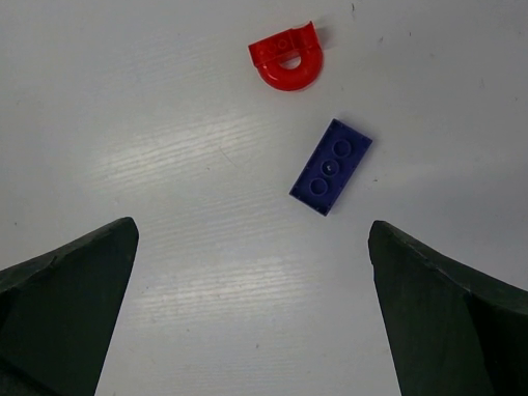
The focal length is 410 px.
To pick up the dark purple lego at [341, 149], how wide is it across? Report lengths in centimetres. About 3.1 centimetres, judging by the image.
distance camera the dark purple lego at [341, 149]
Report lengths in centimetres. About 29.4 centimetres from the camera.
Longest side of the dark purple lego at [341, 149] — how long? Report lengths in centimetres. About 6.3 centimetres, I think.
